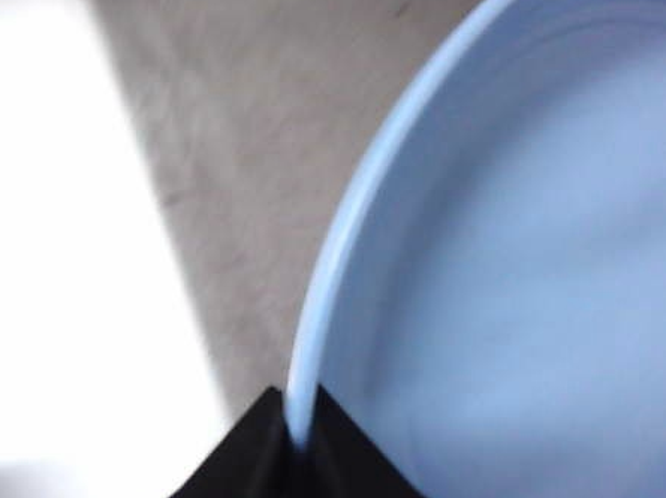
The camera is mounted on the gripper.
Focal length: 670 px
The spot at column 392, row 377 or the spot at column 181, row 160, which one's closer?
The spot at column 392, row 377 is in front.

Find the distance between the spot at column 235, row 494 and the spot at column 181, row 160. [centimeters]
About 26.6 centimeters apart.

So how far is the spot at column 150, row 234 from the spot at column 12, row 142? [centimeters]
Roughly 8.4 centimeters.

Estimate how far the spot at column 353, row 492 lies from the spot at column 508, row 346 in the physical scene. [centimeters]
It's about 7.0 centimeters.

Guess how far the spot at column 508, row 346 is from the lens. [centimeters]
I'd say 14.4 centimeters.

Next: depth of the spot at column 12, row 142 minus depth of the spot at column 353, row 492. [centimeters]
Approximately 24.2 centimeters.

